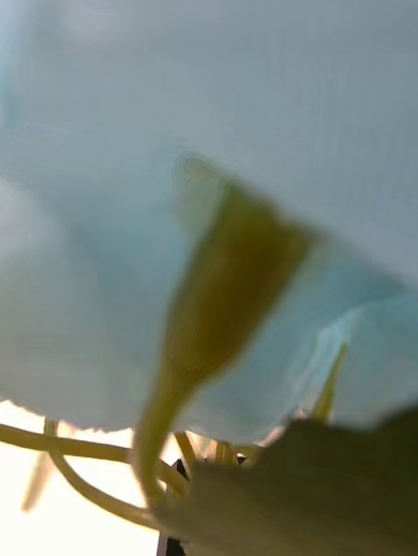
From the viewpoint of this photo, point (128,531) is 198mm away.
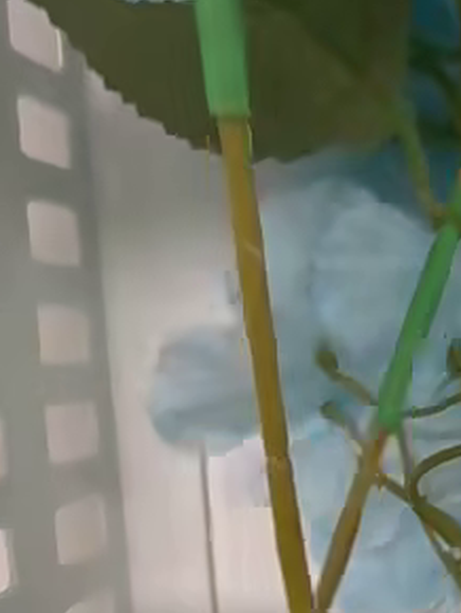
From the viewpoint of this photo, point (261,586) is 222mm away.
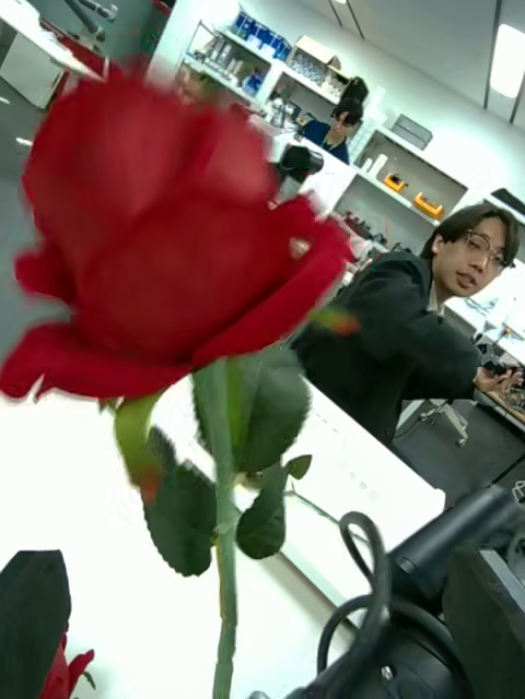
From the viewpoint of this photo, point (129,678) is 368mm away.
